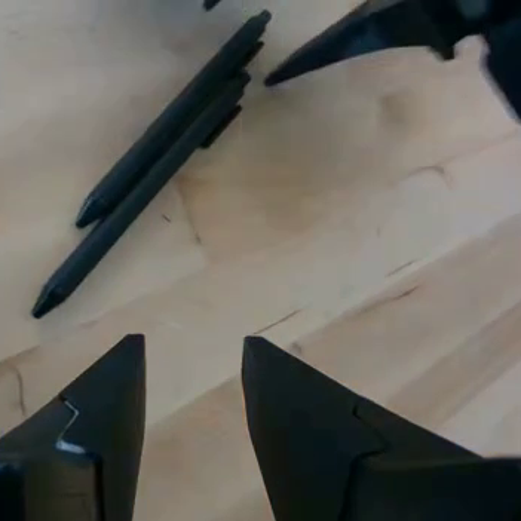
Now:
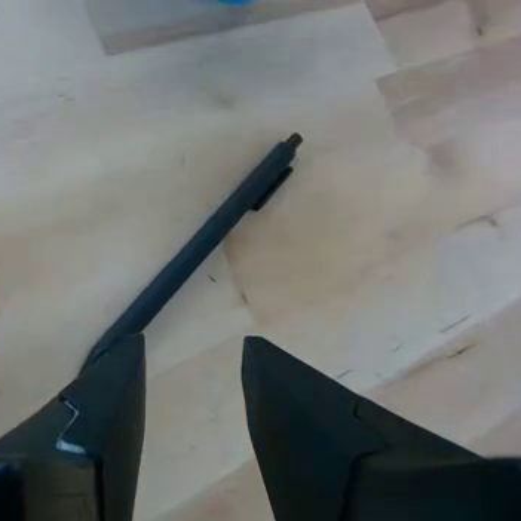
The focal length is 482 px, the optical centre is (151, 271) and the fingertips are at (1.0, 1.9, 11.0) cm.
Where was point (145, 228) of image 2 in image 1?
[94, 167]
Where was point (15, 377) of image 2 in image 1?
out of view
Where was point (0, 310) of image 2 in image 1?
out of view
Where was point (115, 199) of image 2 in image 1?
[64, 137]
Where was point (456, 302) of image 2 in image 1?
[404, 246]
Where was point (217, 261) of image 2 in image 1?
[170, 201]
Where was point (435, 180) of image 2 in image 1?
[384, 131]
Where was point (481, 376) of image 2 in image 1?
[425, 317]
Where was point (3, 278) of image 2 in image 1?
out of view
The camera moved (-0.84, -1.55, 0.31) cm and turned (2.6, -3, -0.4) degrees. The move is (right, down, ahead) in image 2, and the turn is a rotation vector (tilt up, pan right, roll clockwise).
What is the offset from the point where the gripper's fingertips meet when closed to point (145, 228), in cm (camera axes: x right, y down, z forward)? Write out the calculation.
Same point in image 1: (94, 167)
Lens distortion: small
Without the rotation = (94, 167) rotated by (-2.6, 3, 0.4) degrees = (120, 190)
Parallax in y = 190 - 228 = -38 px
Pixels from centre = 190 - 271 = -81 px
Depth = (focal length * move down - pixels from centre * move ahead) / parallax = (482 * (-1.55) - (-81) * 0.31) / (-38) = (-747.1 - (-25.11)) / (-38) = -721.99 / (-38) = 19.0 cm
Right of the camera = (x - centre x) * depth / focal length = (145 - 151) * 19.0 / 482 = -0.2 cm
Down from the camera = (y - centre y) * depth / focal length = (228 - 271) * 19.0 / 482 = -1.7 cm
Offset = (right, down, depth) - fingertips = (-0.2, -1.7, 19.0) - (1.0, 1.9, 11.0) = (-1.2, -3.6, 8.0) cm
Between the fingers? no
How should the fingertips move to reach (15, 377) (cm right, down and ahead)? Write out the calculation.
Same point in image 1: out of view, so can't triangulate
Estimated depth ≈ 17.1 cm
Right of the camera = (x - centre x) * depth / focal length = (15 - 151) * 17.1 / 482 = -4.8 cm
Down from the camera = (y - centre y) * depth / focal length = (377 - 271) * 17.1 / 482 = 3.8 cm
Offset = (right, down, depth) - fingertips = (-4.8, 3.8, 17.1) - (1.0, 1.9, 11.0) = (-5.8, 1.9, 6.1) cm
Between the fingers? no
